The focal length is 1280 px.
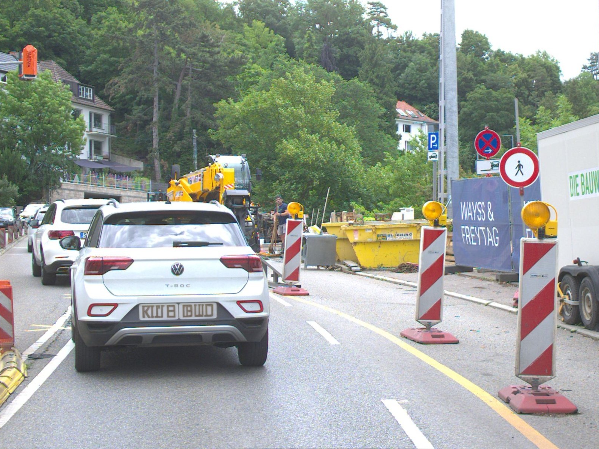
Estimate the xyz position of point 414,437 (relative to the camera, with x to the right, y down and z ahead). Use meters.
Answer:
(0.77, 1.40, 8.52)

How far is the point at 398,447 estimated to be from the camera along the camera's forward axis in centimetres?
818

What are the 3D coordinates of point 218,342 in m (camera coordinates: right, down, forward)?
(-0.68, 0.98, 10.82)

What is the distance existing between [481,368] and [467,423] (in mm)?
3002

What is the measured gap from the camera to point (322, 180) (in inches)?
2988

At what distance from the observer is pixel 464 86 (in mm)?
33303

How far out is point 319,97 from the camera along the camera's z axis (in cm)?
7435

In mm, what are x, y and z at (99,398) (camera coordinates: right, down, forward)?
(-1590, 1376, 10236)

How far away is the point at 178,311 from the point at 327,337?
410 cm

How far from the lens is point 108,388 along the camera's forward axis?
426 inches

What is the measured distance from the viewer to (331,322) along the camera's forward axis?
654 inches

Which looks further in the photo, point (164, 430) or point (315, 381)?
point (315, 381)

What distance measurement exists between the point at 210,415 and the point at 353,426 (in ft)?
3.62

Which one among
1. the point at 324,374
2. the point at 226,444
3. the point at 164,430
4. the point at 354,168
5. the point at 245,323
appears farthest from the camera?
the point at 354,168

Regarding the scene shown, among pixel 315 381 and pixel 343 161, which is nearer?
pixel 315 381

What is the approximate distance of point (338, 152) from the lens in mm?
70967

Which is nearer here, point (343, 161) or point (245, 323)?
point (245, 323)

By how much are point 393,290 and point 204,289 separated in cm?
1263

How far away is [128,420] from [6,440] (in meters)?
1.07

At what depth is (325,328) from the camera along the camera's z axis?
51.4 ft

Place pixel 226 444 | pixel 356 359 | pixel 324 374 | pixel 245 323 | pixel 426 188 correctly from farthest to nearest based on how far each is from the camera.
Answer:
pixel 426 188 > pixel 356 359 > pixel 324 374 > pixel 245 323 > pixel 226 444

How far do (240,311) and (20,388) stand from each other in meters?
1.93

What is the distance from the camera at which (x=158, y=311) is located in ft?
34.9
